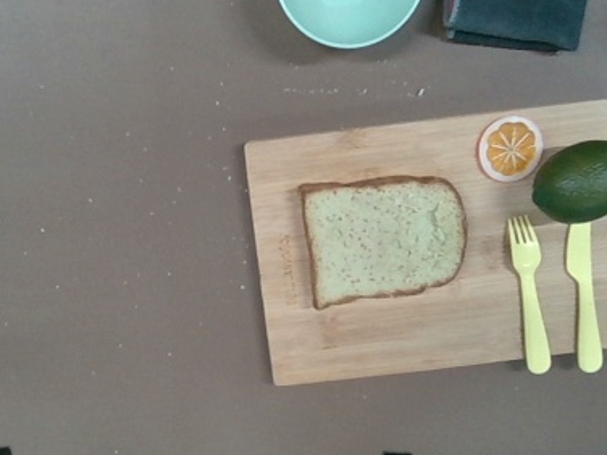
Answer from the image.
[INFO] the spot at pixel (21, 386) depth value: 0.604 m.
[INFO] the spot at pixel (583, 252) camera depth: 0.594 m.
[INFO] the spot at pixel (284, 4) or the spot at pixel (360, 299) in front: The spot at pixel (284, 4).
